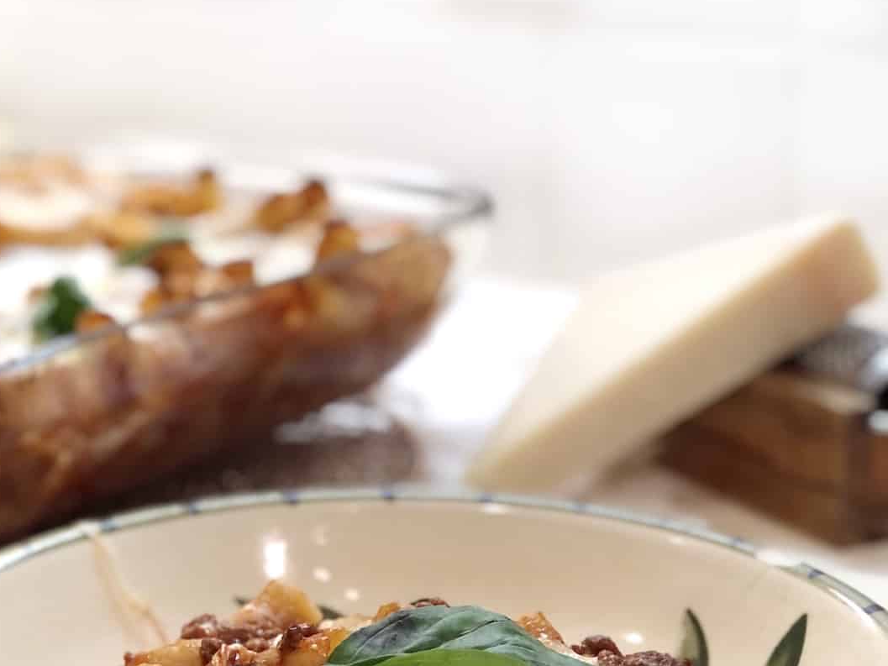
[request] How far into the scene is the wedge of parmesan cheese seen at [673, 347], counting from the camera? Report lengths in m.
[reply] 0.786 meters
